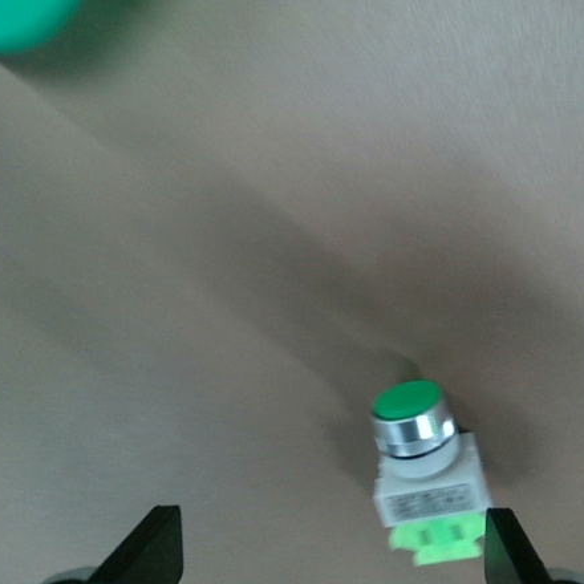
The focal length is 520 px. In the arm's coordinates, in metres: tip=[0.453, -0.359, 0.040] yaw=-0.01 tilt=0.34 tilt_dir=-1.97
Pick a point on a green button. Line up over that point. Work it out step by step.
Green button: pixel (420, 470)
Where the gripper would land: (357, 432)
Error right in the picture ≈ 0.026 m
Error up in the picture ≈ 0.001 m
Picture right, in the arm's axes = (cos(yaw), sin(yaw)) = (cos(-0.01), sin(-0.01)) = (1.000, -0.010)
Picture up, in the arm's axes = (-sin(yaw), cos(yaw)) = (0.010, 1.000)
Move = error right × picture right + error up × picture up = 0.026 × (1.000, -0.010) + 0.001 × (0.010, 1.000) = (0.026, 0.001) m
New position = tip + move = (0.453, -0.359) + (0.026, 0.001) = (0.479, -0.358) m
Length of the move = √(0.026² + 0.001²) = 0.026 m
Already lined up (within 0.02 m)? 0.026 ≥ 0.02, so no
